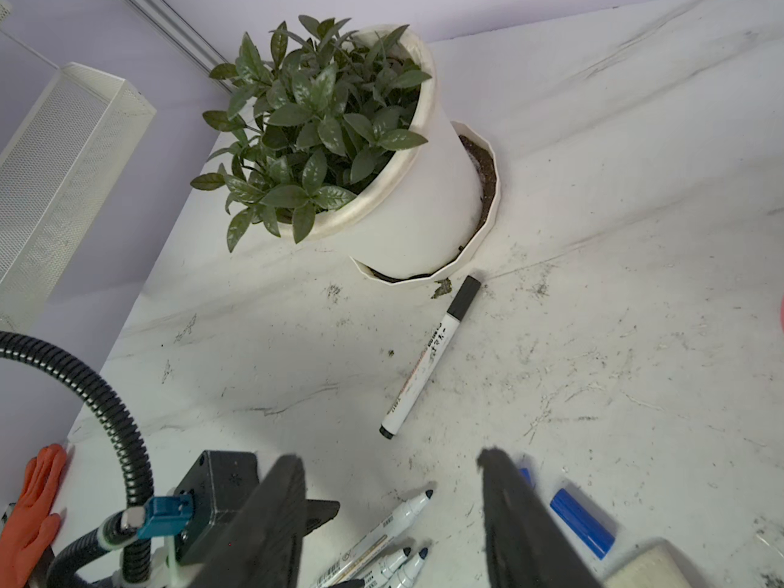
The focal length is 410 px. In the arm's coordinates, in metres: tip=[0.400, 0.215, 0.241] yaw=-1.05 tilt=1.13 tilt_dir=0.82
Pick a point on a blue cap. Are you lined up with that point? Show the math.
Blue cap: at (585, 527)
Going straight down, the gripper lands at: (569, 501)
Gap right in the image ~ 0.006 m
Gap up in the image ~ -0.012 m
Image right, in the arm's axes = (cos(yaw), sin(yaw)) = (cos(-1.05), sin(-1.05)) = (0.498, -0.867)
Image up, in the arm's axes = (-sin(yaw), cos(yaw)) = (0.867, 0.498)
Move = gap right * image right + gap up * image up = 0.006 * (0.498, -0.867) + (-0.012) * (0.867, 0.498) = (-0.007, -0.011) m
Target = tip + move = (0.400, 0.215) + (-0.007, -0.011) = (0.393, 0.204) m
Distance to move = sqrt((-0.007)**2 + (-0.011)**2) = 0.013 m
Lined up (within 0.02 m)? 0.013 < 0.02, so yes
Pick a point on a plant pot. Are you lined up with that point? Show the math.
Plant pot: at (403, 230)
Going straight down, the gripper lands at: (569, 501)
Gap right in the image ~ -0.060 m
Gap up in the image ~ 0.158 m
Image right, in the arm's axes = (cos(yaw), sin(yaw)) = (cos(-1.05), sin(-1.05)) = (0.498, -0.867)
Image up, in the arm's axes = (-sin(yaw), cos(yaw)) = (0.867, 0.498)
Move = gap right * image right + gap up * image up = -0.060 * (0.498, -0.867) + 0.158 * (0.867, 0.498) = (0.107, 0.131) m
Target = tip + move = (0.400, 0.215) + (0.107, 0.131) = (0.507, 0.346) m
Distance to move = sqrt(0.107**2 + 0.131**2) = 0.169 m
Lined up (within 0.02 m)? 0.169 >= 0.02, so no
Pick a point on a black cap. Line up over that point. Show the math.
Black cap: at (464, 297)
Going straight down, the gripper lands at: (569, 501)
Gap right in the image ~ -0.047 m
Gap up in the image ~ 0.135 m
Image right, in the arm's axes = (cos(yaw), sin(yaw)) = (cos(-1.05), sin(-1.05)) = (0.498, -0.867)
Image up, in the arm's axes = (-sin(yaw), cos(yaw)) = (0.867, 0.498)
Move = gap right * image right + gap up * image up = -0.047 * (0.498, -0.867) + 0.135 * (0.867, 0.498) = (0.094, 0.108) m
Target = tip + move = (0.400, 0.215) + (0.094, 0.108) = (0.494, 0.323) m
Distance to move = sqrt(0.094**2 + 0.108**2) = 0.143 m
Lined up to begin with (within 0.02 m)? 0.143 >= 0.02, so no
